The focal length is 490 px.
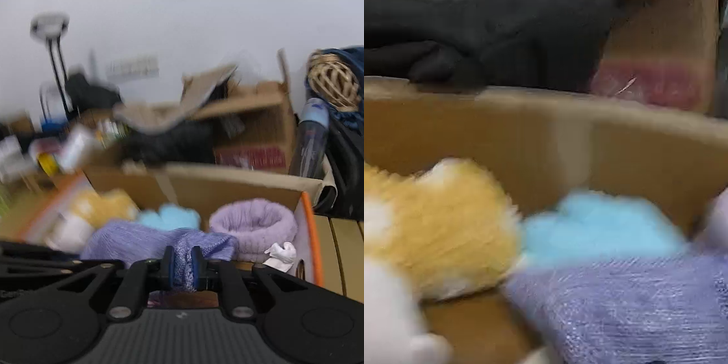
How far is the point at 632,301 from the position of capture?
168mm

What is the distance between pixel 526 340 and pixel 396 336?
2.86 inches

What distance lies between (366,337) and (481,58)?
0.202m

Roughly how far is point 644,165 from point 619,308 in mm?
121

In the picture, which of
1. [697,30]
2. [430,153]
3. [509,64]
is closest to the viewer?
[430,153]

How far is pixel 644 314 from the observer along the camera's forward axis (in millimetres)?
164

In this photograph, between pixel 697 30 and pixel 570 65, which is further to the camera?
pixel 697 30

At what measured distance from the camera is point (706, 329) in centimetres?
16.3

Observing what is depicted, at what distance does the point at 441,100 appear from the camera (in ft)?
0.759

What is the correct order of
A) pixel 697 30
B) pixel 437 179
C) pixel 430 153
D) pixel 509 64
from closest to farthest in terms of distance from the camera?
pixel 437 179
pixel 430 153
pixel 509 64
pixel 697 30

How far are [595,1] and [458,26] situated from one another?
0.094m

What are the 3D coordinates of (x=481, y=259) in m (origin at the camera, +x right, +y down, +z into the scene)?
(-0.028, 0.032, 0.204)

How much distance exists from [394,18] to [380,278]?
0.686 feet

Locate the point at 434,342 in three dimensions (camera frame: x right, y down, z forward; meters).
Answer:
(-0.040, 0.054, 0.158)

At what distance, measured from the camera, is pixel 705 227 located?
9.72 inches

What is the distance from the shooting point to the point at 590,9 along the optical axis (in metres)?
0.315

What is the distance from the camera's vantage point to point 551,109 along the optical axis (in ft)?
0.801

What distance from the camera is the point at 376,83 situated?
0.985 ft

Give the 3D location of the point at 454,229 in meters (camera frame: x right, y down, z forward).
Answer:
(-0.037, 0.019, 0.196)

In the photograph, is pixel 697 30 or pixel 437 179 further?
pixel 697 30

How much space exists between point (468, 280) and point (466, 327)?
2.4cm

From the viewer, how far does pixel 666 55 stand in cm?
45.6
